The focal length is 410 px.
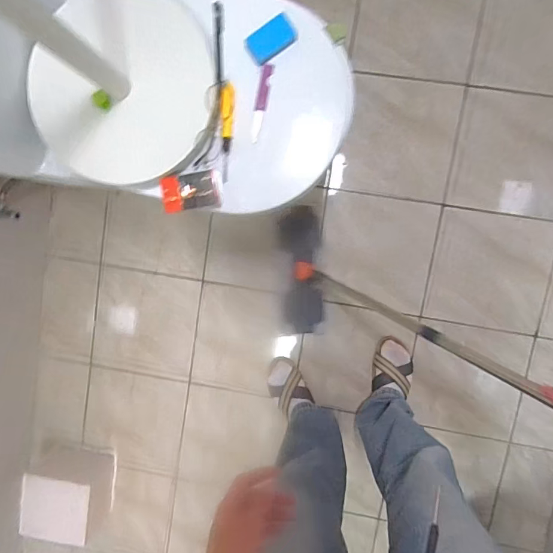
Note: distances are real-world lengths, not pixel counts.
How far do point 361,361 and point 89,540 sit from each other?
986mm

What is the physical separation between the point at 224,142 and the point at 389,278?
0.64 meters

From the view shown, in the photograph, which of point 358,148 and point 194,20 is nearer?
point 194,20

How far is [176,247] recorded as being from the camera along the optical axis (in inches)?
44.02

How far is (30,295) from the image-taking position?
3.807ft

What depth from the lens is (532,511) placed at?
1.10 metres

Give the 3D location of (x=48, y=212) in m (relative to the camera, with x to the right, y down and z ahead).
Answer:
(-0.633, -0.177, 1.120)

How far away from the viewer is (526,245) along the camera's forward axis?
3.513 ft

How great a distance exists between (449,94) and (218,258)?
72.2 centimetres

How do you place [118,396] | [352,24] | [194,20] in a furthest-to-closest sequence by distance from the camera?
[118,396] → [352,24] → [194,20]

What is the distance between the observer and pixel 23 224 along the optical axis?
109.6 centimetres

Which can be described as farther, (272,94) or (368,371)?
(368,371)

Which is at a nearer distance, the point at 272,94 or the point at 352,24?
the point at 272,94

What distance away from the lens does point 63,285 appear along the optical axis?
1.16 metres

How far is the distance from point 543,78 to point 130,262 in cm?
118.1

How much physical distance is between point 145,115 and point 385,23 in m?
0.77

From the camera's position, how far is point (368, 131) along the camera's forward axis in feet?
3.44

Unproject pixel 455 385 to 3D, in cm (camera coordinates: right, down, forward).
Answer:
(49.1, 29.8, 111.7)

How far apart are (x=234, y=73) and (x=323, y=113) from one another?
15.2cm

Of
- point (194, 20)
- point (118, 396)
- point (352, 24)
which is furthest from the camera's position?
point (118, 396)

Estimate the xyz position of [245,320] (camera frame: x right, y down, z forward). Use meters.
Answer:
(-0.088, 0.123, 1.129)

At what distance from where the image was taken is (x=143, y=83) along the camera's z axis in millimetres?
618

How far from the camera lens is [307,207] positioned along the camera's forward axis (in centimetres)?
107.5
